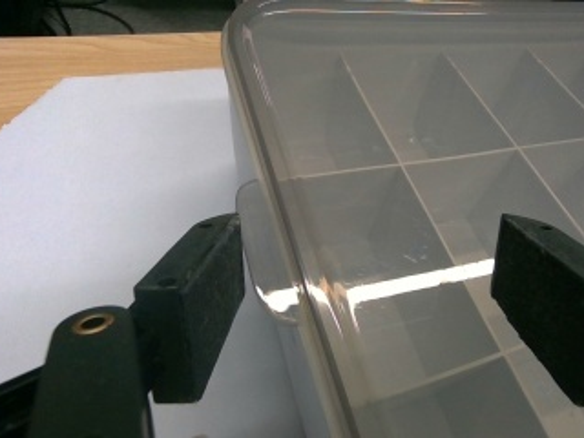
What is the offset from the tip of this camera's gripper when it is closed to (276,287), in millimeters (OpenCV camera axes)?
(-24, 7, -25)

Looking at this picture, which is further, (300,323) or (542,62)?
(542,62)

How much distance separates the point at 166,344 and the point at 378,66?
0.163m

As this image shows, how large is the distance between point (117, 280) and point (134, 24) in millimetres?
1471

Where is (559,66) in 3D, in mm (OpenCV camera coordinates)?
(153, -87, 212)

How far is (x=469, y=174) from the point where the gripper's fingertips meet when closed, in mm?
80

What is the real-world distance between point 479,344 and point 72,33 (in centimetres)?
156.6

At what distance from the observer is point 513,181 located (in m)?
0.165

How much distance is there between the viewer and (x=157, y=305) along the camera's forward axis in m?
0.070

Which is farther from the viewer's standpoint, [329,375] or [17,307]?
[17,307]

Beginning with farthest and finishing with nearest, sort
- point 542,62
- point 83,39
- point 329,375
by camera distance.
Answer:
point 83,39, point 542,62, point 329,375

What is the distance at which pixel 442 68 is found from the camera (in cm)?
19.5

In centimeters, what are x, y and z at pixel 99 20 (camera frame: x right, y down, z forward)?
(-64.2, -66.5, 139.2)

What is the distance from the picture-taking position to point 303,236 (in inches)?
3.49

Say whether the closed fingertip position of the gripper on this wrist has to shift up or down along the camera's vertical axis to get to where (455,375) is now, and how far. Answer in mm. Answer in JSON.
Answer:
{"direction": "down", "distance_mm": 38}

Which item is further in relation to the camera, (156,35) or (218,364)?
(156,35)

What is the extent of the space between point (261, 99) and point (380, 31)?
0.103 meters

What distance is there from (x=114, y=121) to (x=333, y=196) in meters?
0.150

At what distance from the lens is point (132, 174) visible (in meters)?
0.214

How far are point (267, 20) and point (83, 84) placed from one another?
0.139 meters

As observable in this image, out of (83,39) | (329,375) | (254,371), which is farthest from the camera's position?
(83,39)

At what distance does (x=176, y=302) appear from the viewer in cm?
6.9

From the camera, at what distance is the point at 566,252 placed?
72 millimetres

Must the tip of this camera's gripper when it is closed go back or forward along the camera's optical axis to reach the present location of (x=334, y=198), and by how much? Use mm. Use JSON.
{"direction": "forward", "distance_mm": 40}

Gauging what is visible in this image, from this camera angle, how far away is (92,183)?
0.208 metres

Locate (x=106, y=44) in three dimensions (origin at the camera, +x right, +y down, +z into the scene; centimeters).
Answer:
(-13.5, -12.9, 30.5)

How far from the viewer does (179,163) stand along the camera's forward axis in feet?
0.727
